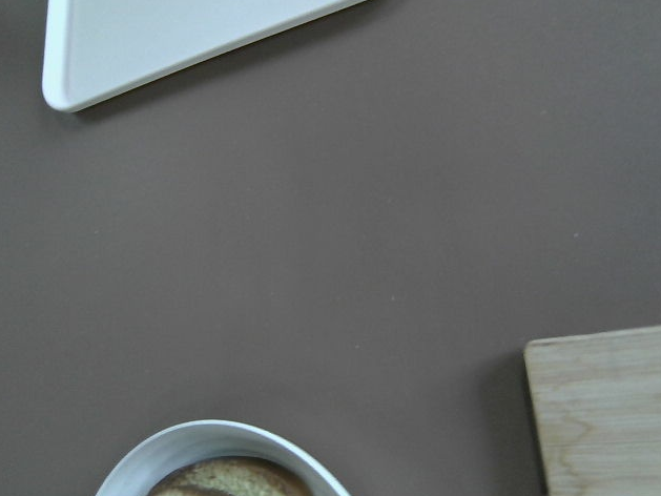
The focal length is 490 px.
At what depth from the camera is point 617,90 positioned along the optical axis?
21.5cm

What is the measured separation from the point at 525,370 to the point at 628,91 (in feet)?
0.429

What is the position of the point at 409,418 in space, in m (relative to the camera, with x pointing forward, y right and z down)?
(0.231, 0.037, 0.081)

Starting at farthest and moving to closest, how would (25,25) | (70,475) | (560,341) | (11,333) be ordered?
(25,25) > (11,333) > (70,475) > (560,341)

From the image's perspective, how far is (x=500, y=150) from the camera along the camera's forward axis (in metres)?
0.233

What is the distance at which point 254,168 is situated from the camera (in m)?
0.298

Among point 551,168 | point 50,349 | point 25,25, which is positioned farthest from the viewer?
point 25,25

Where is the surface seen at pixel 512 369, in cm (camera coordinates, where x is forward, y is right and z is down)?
(21.5, 8.0, 5.4)

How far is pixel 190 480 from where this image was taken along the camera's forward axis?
0.788 ft

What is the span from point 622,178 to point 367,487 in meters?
0.183

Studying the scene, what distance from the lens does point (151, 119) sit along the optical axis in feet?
1.138

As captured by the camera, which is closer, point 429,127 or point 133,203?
point 429,127

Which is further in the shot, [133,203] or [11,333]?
[11,333]

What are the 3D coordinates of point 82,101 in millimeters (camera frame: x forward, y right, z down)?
(374, -191, -113)

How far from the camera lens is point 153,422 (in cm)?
29.9

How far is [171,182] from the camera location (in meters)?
0.327

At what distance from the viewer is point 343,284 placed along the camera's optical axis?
0.849ft

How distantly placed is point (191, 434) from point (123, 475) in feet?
0.158

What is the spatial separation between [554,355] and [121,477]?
237mm

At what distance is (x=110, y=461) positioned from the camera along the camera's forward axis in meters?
0.310

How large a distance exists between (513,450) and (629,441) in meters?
0.049

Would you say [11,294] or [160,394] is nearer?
[160,394]
